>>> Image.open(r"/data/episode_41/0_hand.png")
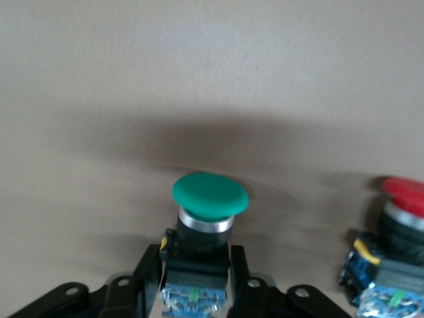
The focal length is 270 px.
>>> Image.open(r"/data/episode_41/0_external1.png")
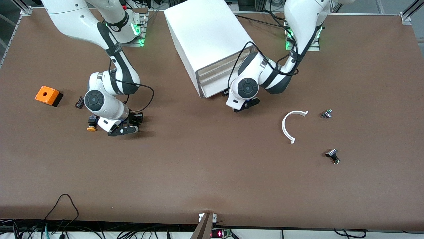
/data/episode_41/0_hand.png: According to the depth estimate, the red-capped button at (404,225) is 139 mm from the camera.
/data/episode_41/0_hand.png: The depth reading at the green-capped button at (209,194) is 135 mm.
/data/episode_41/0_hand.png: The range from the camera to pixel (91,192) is 172 mm.
